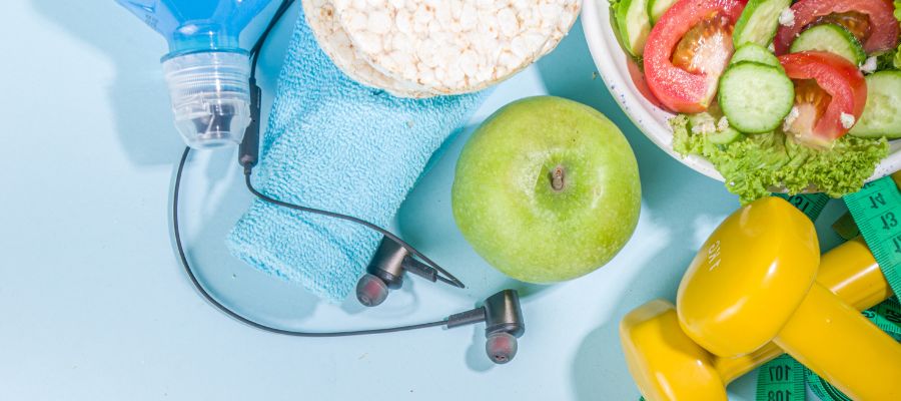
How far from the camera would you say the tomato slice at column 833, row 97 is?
41.8 centimetres

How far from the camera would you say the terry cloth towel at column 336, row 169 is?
45.1 centimetres

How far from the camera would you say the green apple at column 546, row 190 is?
43.4 centimetres

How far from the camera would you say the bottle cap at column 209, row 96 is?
44.3 centimetres

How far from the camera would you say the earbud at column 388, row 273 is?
46.8 centimetres

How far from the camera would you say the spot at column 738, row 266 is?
41.9 centimetres

